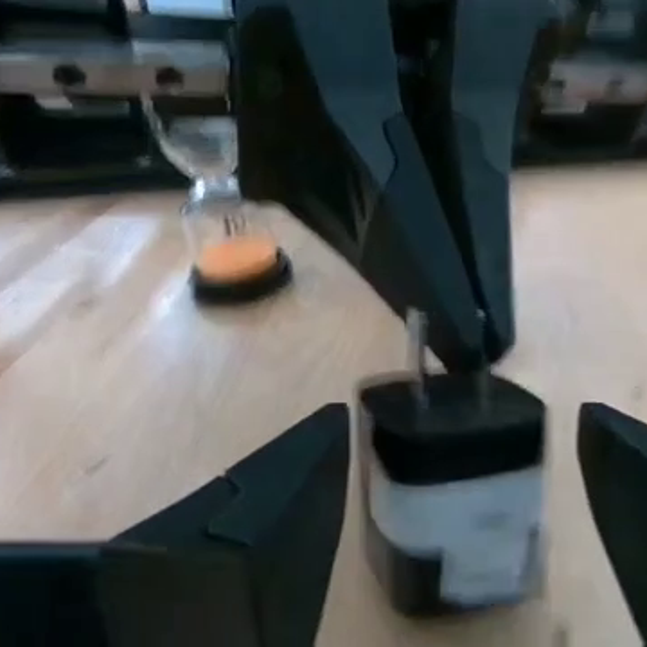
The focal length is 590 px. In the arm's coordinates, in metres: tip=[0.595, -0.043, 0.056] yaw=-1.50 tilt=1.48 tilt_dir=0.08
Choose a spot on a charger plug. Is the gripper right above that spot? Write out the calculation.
Charger plug: pixel (450, 486)
Where the gripper would land: (464, 426)
Gap right in the image ≈ -0.004 m
Gap up in the image ≈ -0.014 m
Image right, in the arm's axes = (cos(yaw), sin(yaw)) = (cos(-1.50), sin(-1.50)) = (0.071, -0.997)
Image up, in the arm's axes = (-sin(yaw), cos(yaw)) = (0.997, 0.071)
Move = gap right × image right + gap up × image up = -0.004 × (0.071, -0.997) + (-0.014) × (0.997, 0.071) = (-0.014, 0.003) m
Target = tip + move = (0.595, -0.043) + (-0.014, 0.003) = (0.581, -0.040) m
Distance to move = √((-0.014)² + 0.003²) = 0.014 m
Lined up (within 0.02 m)? 0.014 < 0.02, so yes
